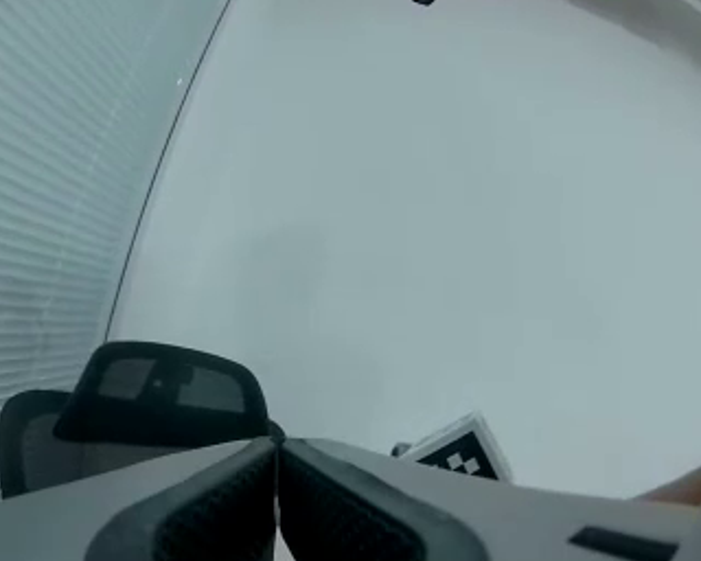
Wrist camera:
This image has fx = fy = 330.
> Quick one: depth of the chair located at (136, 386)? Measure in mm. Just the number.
451
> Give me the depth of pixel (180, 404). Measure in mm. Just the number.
507
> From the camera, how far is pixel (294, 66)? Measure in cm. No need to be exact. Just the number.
102
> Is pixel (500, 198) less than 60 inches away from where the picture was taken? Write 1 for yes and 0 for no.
1
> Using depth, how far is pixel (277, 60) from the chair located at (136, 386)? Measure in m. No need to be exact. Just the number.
1.12
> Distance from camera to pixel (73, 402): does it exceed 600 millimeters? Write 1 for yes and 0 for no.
0
